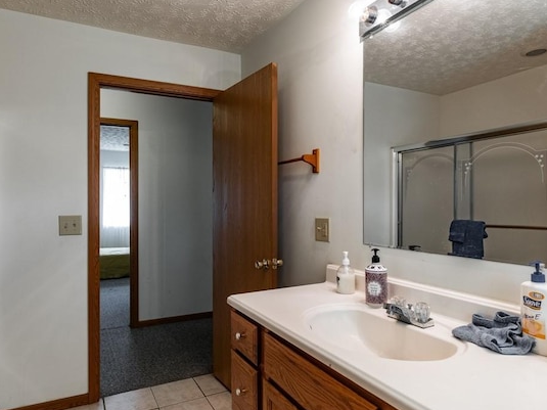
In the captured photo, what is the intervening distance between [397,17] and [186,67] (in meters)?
1.54

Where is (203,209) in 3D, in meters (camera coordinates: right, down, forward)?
(-0.74, 0.04, 3.83)

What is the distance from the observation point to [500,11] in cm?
109

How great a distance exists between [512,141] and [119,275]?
587 centimetres

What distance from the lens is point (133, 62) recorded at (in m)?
2.33

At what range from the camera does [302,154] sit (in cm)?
199

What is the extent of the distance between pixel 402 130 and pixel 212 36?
61.3 inches

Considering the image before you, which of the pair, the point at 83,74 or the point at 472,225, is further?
the point at 83,74

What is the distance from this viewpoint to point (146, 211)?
3.58m

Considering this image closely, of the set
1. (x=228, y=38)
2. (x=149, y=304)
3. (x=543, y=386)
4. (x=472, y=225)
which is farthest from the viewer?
(x=149, y=304)

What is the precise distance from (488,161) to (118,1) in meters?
1.94

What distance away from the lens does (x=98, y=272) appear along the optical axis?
2220mm

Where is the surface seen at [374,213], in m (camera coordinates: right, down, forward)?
(0.42, 0.03, 1.51)

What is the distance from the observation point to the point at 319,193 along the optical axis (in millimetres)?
1846

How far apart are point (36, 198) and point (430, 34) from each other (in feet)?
7.12

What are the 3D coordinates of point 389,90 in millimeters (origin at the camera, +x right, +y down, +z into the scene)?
(460, -456, 1453)

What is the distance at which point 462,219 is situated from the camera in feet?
3.85

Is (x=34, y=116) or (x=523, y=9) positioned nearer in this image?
(x=523, y=9)

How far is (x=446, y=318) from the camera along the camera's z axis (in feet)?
3.82

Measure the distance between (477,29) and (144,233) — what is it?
10.5 ft

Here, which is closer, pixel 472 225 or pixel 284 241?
pixel 472 225

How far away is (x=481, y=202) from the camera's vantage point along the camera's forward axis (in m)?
1.12

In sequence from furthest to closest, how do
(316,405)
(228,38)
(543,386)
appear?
(228,38)
(316,405)
(543,386)
